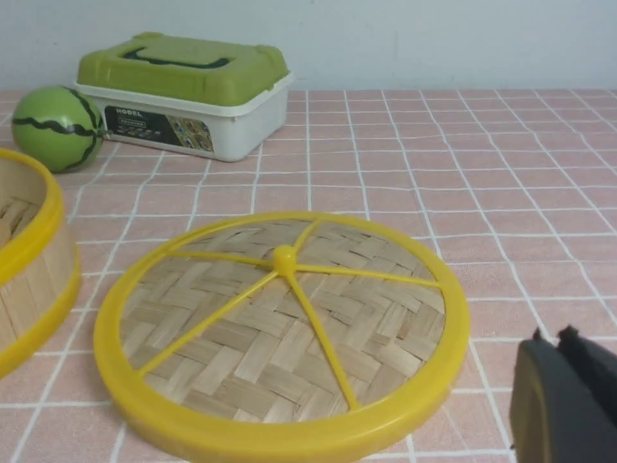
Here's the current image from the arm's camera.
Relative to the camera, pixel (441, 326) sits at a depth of 329 millimeters.
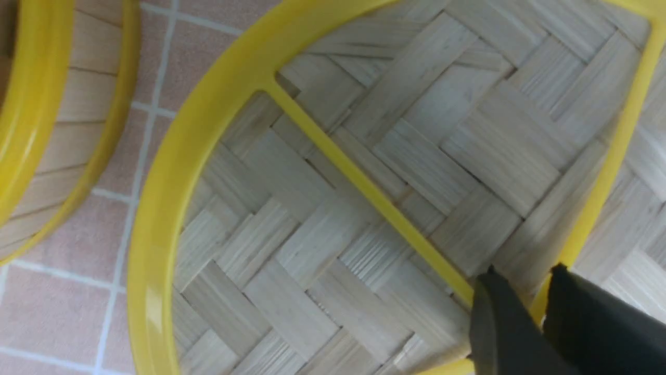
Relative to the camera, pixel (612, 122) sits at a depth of 139 millimeters.
